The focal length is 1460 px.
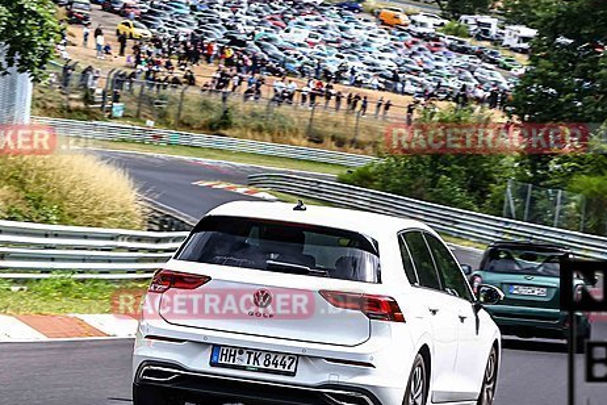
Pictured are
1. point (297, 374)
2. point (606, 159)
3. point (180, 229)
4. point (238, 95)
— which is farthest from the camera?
point (238, 95)

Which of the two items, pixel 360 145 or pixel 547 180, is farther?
pixel 360 145

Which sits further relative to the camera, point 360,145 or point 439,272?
point 360,145

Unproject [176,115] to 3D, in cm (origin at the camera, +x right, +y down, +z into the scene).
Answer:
(-601, -414, 6892)

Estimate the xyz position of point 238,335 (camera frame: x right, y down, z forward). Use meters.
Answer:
(-0.42, 0.86, 9.46)

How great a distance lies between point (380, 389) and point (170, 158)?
50.3 metres

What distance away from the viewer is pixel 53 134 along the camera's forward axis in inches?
1010

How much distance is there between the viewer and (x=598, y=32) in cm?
4885

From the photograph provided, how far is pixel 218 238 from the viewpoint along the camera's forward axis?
32.4 ft

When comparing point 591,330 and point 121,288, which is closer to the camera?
point 591,330

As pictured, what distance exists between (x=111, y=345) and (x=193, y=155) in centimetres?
4804

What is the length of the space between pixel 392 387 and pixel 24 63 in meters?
16.7

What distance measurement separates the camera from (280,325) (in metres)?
9.44

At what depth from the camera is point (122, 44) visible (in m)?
78.7

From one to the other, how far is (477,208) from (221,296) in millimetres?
38346

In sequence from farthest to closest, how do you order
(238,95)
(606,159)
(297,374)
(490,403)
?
(238,95)
(606,159)
(490,403)
(297,374)

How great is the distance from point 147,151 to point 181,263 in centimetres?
5263

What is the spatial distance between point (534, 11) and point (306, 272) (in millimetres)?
43047

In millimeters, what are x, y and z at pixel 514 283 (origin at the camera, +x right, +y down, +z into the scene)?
(2888, 1106, 20168)

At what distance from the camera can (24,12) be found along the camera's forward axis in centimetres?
2445

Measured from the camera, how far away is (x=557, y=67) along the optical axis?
1964 inches

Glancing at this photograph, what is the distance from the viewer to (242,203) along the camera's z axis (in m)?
10.3

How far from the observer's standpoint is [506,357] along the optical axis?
61.7 ft
